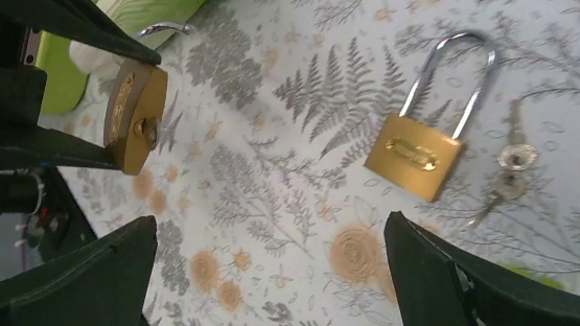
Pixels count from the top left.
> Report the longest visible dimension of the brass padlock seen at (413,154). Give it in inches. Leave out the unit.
4.6
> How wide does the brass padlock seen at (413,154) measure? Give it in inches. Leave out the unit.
1.8
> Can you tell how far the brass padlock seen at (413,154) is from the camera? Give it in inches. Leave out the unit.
11.0
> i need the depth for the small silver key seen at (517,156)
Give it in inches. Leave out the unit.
10.0
